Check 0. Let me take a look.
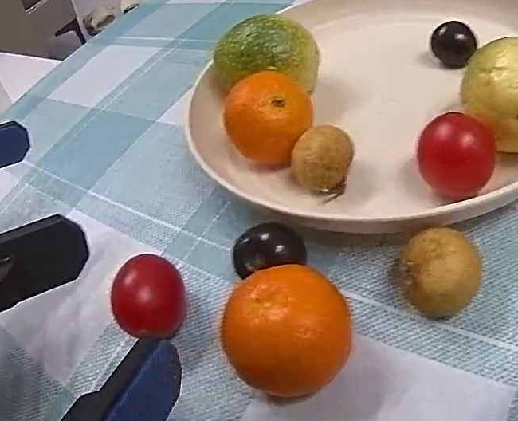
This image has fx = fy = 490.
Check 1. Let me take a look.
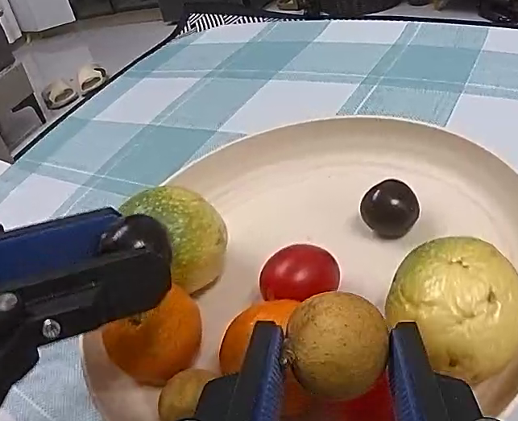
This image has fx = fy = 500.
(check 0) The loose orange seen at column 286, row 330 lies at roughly 13.8 cm from the camera.
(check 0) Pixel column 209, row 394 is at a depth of 16.4 cm.
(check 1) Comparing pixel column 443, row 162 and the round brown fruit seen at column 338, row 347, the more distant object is pixel column 443, row 162.
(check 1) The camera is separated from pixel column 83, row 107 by 48.4 cm.
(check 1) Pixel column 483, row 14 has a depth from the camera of 151.2 cm.
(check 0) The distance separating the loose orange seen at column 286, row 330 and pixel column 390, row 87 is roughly 15.9 cm.
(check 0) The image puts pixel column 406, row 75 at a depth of 24.8 cm.
